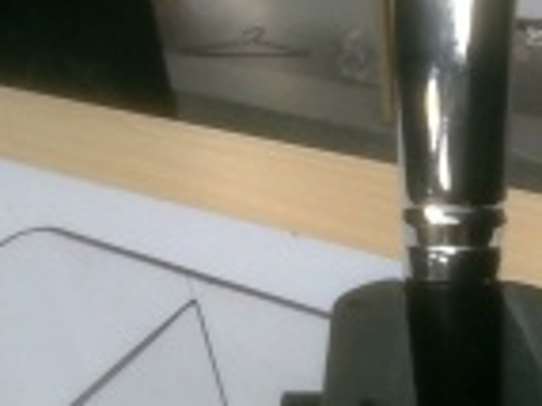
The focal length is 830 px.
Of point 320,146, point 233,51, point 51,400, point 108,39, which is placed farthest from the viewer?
point 233,51

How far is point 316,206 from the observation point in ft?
1.296

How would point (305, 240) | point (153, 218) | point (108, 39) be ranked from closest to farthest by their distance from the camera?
point (305, 240), point (153, 218), point (108, 39)

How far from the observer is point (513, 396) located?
0.084m

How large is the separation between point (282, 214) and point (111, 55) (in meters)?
1.041

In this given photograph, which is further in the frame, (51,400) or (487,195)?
(51,400)

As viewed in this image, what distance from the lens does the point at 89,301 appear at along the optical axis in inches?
6.90

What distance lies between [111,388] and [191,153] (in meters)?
0.323

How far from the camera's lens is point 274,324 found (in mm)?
145

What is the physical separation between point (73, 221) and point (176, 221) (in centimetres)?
4.8

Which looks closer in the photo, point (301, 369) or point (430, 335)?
point (430, 335)

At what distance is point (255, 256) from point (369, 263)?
0.156ft

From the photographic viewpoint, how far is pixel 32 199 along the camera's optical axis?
0.400 m

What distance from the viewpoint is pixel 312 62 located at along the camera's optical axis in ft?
7.466

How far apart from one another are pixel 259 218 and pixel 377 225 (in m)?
0.057

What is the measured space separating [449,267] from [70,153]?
1.335 ft

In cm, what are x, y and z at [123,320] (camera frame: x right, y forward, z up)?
(-3.0, 17.2, -2.4)

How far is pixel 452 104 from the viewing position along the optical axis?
9.1 centimetres

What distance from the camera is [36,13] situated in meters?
1.258

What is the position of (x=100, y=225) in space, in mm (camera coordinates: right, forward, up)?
(-72, 370, -11)

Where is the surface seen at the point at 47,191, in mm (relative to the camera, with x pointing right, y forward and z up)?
(-103, 403, 4)

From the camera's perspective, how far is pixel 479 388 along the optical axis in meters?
0.090

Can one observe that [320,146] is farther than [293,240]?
Yes
